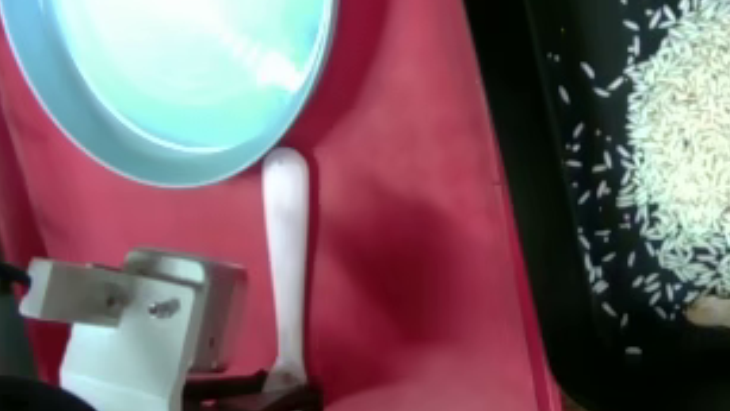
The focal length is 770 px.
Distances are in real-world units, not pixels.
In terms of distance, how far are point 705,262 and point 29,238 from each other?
35.3 cm

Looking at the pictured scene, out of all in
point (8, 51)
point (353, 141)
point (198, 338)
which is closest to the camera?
point (198, 338)

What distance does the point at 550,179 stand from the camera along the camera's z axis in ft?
0.951

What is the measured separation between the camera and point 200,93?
14.56 inches

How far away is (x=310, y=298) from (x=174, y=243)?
0.081m

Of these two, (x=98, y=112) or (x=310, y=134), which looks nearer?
(x=310, y=134)

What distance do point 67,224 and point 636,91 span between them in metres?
0.308

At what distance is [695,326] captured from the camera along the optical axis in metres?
0.280

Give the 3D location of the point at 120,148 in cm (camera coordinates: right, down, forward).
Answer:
(-11.5, -2.7, 39.0)

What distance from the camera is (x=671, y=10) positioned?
26.3 cm

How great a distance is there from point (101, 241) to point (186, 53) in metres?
0.121

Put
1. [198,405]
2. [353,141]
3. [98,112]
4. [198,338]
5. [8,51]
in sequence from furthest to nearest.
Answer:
[8,51] > [98,112] > [353,141] > [198,405] > [198,338]

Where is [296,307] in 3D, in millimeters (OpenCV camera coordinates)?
(-31, 48, 365)

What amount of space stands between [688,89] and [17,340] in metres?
0.387

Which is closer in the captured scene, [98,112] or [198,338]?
[198,338]

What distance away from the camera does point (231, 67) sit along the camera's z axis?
0.359m

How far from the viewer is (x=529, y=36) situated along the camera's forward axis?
29.0cm

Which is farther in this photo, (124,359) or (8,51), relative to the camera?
(8,51)

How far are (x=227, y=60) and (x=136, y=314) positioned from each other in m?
0.134

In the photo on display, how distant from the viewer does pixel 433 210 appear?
1.072ft

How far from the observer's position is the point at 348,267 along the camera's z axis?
1.162ft

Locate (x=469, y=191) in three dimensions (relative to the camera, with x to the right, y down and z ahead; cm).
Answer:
(4.4, -0.6, 31.7)

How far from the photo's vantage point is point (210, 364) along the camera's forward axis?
0.283 m
